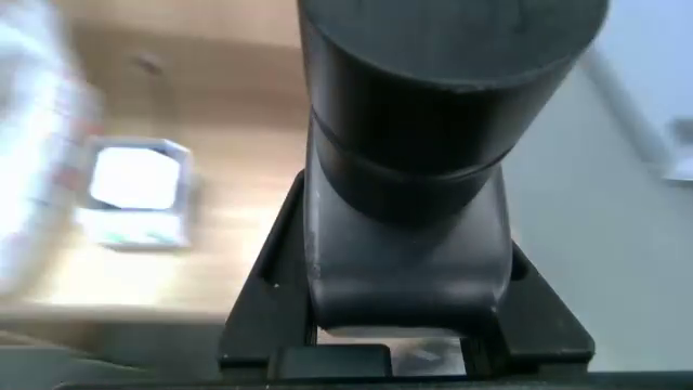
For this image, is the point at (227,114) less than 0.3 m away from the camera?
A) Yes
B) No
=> B
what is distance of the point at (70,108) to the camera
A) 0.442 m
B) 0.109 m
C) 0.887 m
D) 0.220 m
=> A
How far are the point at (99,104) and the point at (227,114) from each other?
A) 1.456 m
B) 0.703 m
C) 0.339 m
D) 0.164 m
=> D
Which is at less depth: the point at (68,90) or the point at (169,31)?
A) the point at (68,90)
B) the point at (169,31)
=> A
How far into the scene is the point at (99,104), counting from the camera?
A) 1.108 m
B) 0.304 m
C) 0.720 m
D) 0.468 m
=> D
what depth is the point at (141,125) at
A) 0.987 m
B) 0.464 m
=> B
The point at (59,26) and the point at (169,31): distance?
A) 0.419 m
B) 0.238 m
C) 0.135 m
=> C
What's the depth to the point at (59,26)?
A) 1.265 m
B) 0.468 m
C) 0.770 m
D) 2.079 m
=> B
